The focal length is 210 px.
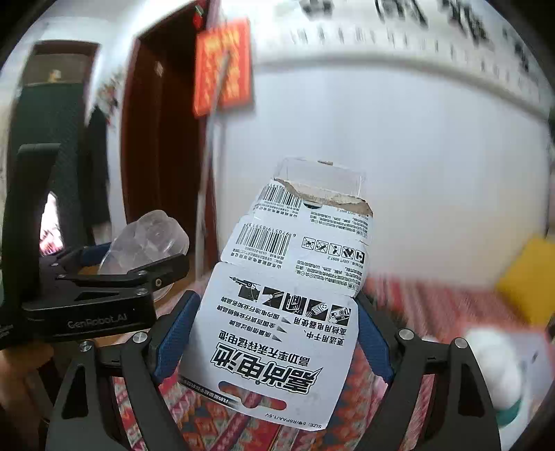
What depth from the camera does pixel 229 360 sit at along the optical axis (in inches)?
3.41

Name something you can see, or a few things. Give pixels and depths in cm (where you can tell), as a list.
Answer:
- patterned cloth [222, 426]
- torn battery card [287, 305]: 9.9 cm

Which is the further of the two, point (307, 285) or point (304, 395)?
point (307, 285)

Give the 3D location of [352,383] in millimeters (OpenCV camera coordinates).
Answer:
(162, 319, 358)

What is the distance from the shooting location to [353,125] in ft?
2.415

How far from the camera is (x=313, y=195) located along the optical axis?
0.132 metres

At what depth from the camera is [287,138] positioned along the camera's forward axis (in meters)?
0.864

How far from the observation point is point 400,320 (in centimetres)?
53.7

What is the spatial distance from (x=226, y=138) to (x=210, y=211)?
0.389 m

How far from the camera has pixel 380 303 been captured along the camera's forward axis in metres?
0.629

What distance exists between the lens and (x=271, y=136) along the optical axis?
0.891 meters

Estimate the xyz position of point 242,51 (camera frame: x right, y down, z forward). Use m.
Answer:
(-0.173, -0.935, 0.790)

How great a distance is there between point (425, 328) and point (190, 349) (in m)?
0.657

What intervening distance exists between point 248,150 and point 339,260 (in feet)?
3.126

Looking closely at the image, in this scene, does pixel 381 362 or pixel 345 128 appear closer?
pixel 381 362

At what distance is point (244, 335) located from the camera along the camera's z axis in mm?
93

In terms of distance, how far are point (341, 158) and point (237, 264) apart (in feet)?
2.636

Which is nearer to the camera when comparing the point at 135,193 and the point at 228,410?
the point at 228,410
